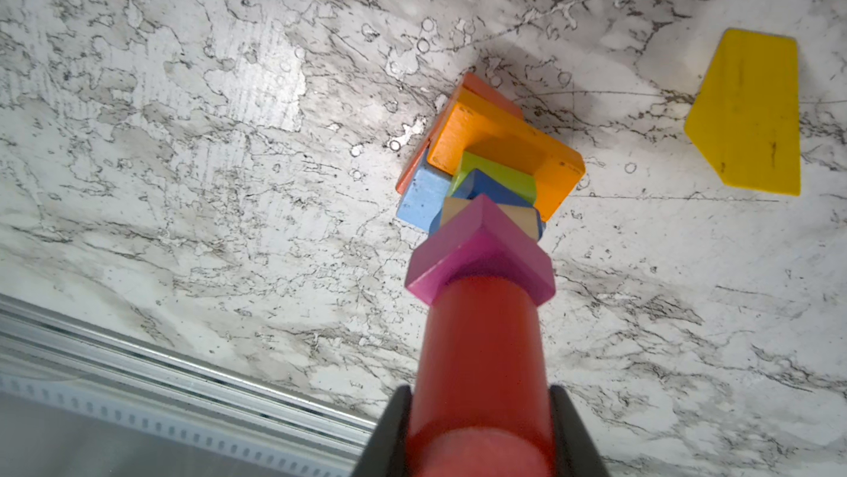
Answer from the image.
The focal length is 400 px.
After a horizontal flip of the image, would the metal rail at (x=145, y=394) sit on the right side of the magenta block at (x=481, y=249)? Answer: yes
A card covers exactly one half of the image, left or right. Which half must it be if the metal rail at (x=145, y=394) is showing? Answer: right
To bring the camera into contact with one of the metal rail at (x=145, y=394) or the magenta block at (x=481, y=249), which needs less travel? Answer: the magenta block
